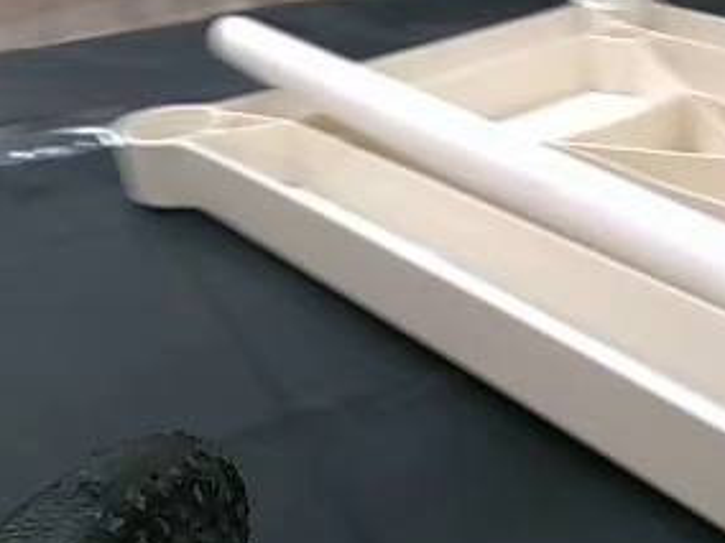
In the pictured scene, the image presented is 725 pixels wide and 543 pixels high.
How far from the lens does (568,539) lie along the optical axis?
0.294m

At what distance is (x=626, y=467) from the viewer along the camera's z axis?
1.034ft

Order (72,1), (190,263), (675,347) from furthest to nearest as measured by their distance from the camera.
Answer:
(72,1)
(190,263)
(675,347)

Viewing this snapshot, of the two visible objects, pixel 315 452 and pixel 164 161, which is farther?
pixel 164 161

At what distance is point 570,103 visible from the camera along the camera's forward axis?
592 millimetres

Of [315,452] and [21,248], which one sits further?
[21,248]

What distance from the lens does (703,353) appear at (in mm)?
331

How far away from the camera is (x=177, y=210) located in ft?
1.739

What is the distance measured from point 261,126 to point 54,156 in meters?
0.143

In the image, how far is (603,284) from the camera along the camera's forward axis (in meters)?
0.369

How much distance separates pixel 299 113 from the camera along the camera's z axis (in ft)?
1.756

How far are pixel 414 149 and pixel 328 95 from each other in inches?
2.59

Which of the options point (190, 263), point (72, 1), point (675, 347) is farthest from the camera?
point (72, 1)

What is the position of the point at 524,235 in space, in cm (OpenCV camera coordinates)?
(6.3, -1.4, 40.2)

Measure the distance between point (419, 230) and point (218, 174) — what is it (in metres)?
0.108

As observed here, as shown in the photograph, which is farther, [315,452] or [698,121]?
[698,121]

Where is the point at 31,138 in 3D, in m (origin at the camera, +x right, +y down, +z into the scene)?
(-0.183, -0.073, 0.624)

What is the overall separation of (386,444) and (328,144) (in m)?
0.199

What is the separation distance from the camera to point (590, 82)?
2.005 ft

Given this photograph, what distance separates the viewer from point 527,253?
1.307 ft

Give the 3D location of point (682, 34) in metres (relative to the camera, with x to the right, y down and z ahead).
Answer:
(0.204, -0.151, 0.659)

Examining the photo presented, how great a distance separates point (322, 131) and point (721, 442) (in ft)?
0.966

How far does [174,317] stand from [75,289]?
5.5 centimetres
